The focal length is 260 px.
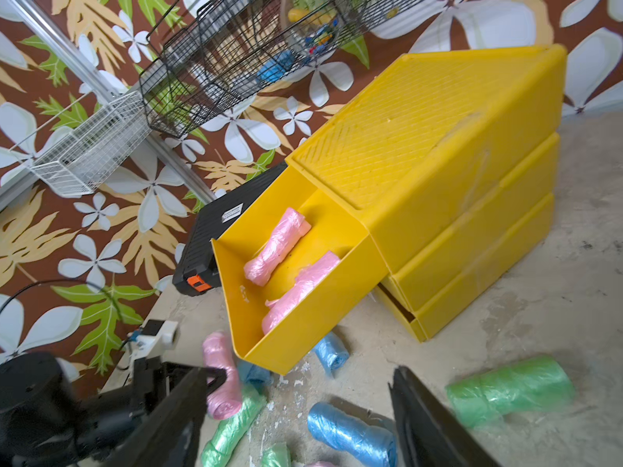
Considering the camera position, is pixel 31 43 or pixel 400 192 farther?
pixel 31 43

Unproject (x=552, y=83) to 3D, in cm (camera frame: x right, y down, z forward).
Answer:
(19.2, -11.2, 22.0)

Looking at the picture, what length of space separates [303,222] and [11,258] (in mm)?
695

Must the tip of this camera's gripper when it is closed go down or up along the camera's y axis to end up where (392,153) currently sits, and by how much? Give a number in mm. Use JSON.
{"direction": "up", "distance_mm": 118}

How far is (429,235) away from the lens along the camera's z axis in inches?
9.43

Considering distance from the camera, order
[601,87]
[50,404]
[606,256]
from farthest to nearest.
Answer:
[601,87] → [606,256] → [50,404]

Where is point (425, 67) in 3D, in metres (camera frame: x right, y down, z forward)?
(0.128, -0.176, 0.304)

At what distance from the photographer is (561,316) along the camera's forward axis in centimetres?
29.9

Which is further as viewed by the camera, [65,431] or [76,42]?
[76,42]

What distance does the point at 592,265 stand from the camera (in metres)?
0.31

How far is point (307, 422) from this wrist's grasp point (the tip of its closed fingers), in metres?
0.32

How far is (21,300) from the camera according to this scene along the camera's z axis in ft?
1.82

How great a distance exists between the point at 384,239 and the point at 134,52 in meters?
0.75

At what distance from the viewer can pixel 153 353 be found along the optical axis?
0.35 meters

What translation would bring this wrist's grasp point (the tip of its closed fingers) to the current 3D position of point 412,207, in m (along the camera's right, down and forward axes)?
(0.085, -0.070, 0.118)

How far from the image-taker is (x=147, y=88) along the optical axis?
628 mm

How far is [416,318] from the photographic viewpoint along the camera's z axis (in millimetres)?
299

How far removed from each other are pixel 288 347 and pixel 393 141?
0.20 m

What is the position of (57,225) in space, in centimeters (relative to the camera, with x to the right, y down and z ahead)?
(-63.0, -1.8, 61.6)

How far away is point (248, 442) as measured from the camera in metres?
0.38

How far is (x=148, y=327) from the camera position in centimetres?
37.4

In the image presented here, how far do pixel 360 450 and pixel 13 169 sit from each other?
85.1 centimetres

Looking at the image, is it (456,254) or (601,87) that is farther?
(601,87)

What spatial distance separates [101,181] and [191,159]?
0.32 metres

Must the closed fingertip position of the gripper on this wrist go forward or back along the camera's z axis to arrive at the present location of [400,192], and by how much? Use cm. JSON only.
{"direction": "forward", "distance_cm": 11.1}

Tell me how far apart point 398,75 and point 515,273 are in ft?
0.90

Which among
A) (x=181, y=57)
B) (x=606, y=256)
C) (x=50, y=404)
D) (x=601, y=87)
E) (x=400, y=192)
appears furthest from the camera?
(x=181, y=57)
